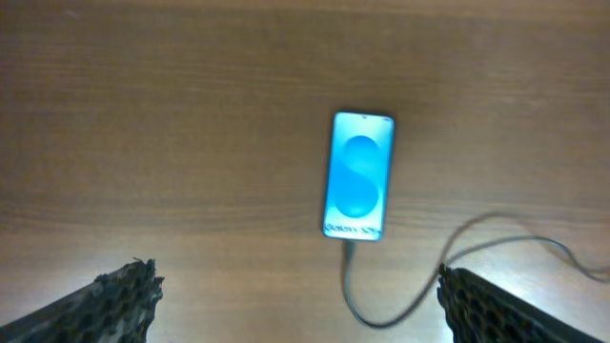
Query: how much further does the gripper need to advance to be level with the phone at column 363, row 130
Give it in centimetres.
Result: 29.5 centimetres
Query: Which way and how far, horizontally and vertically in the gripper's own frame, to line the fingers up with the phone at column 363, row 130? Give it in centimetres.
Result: 7.2 centimetres right, then 4.9 centimetres down
